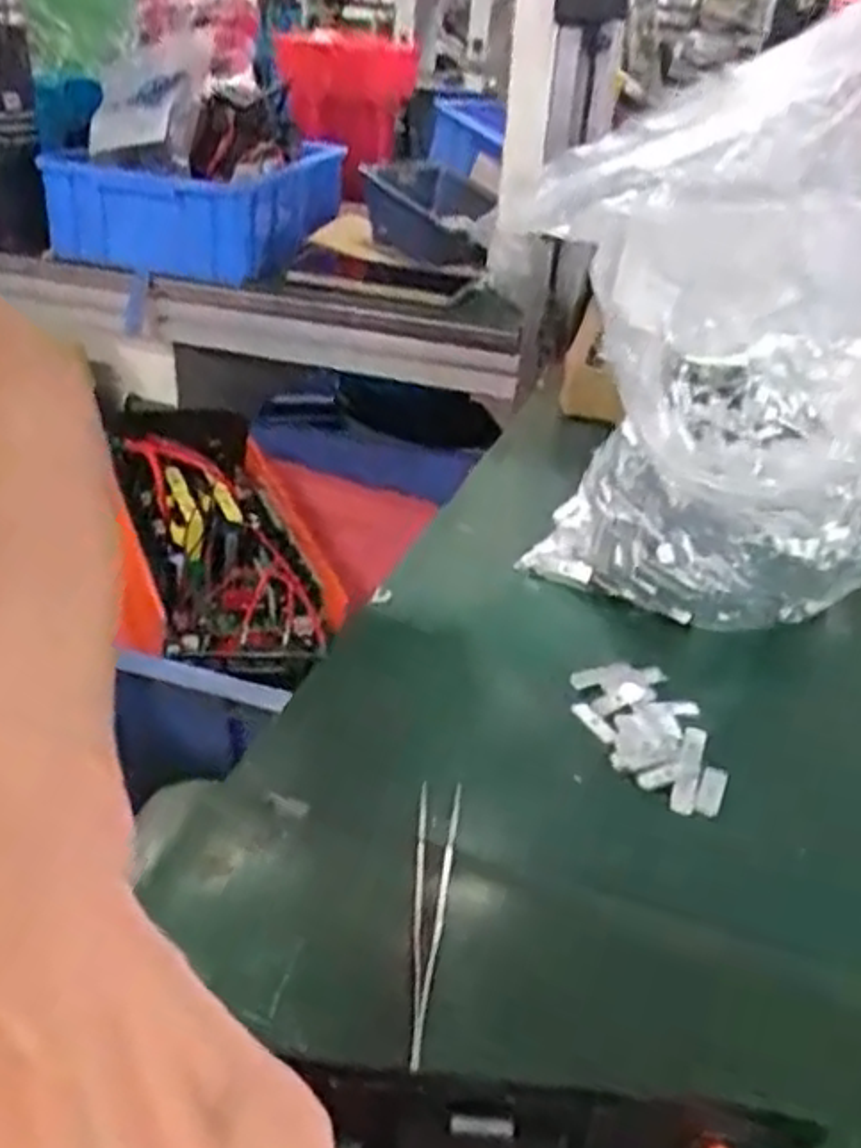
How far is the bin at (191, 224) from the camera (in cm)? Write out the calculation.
Opposite edges: (47, 216), (340, 204)
Physical span ≈ 27.6 cm
Apparent span = sqrt((340 - 47)^2 + (216 - 204)^2) = 293 px
Focal length ≈ 1000 px
Distance = focal length * physical span / apparent span = 1000 * 27.6 / 293 = 94.2 cm
